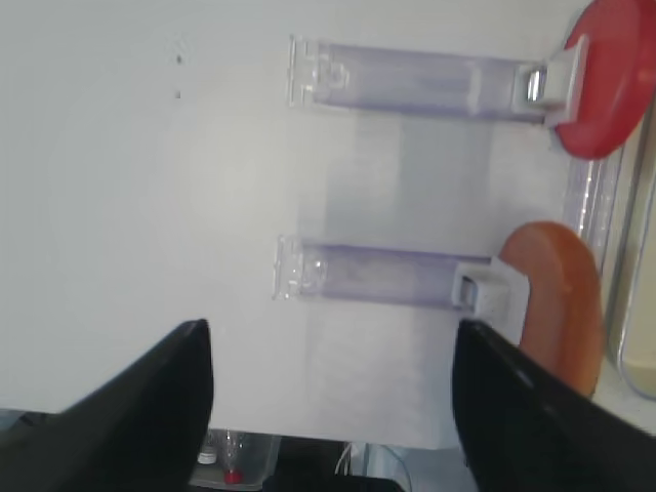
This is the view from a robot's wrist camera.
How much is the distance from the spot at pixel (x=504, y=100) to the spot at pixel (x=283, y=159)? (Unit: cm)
13.0
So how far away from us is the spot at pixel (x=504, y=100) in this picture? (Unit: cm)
28.5
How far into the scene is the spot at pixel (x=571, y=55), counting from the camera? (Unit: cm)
24.1
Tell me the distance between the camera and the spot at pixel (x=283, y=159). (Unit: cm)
29.1
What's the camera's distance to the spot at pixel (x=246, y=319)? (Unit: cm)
30.5
